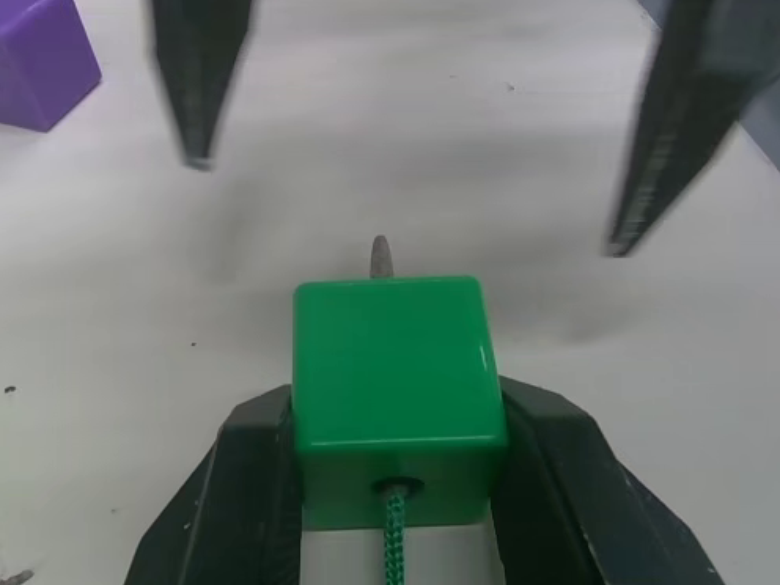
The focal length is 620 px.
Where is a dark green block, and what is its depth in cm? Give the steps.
Position in the image: (392, 384)
Opposite edges: (394, 276), (404, 525)
Apparent size = sqrt((404 - 394)**2 + (525 - 276)**2) = 249 px
Physical size ~ 3.5 cm
Depth = focal length * physical size / apparent size = 620 * 3.5 / 249 = 8.7 cm
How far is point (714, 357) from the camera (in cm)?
11.3
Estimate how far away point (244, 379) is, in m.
0.117
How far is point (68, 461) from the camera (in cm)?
11.0
